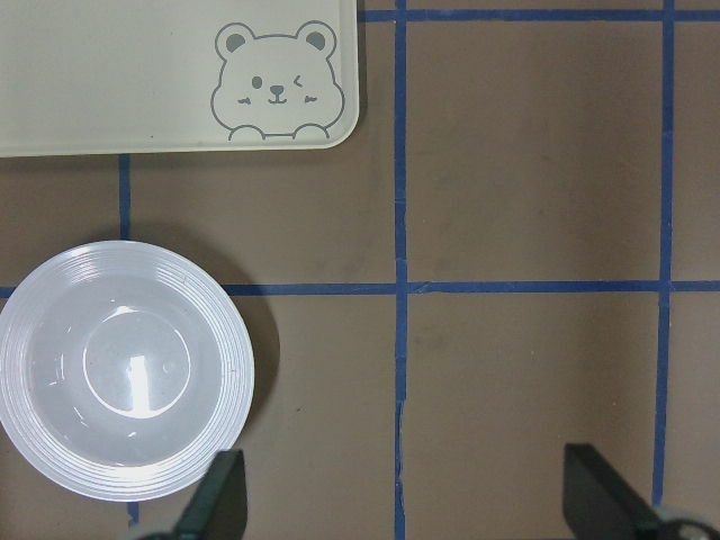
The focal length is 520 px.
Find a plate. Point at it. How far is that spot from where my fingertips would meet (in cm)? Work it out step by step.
Where the fingertips would meet: at (400, 458), depth ≈ 16.0 cm
Plate: at (128, 371), depth ≈ 47.0 cm
Ahead = object depth − fingertip depth = 47.0 − 16.0 = 31.0 cm
Right of the fingertips ≈ -22.2 cm
Down from the fingertips ≈ 3.4 cm
Straight-line distance = √(ahead² + right² + down²) = √(31.0² + (-22.2)² + 3.4²) = 38.3 cm
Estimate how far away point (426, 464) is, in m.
0.483
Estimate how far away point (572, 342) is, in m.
0.478
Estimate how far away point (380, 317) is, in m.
0.474
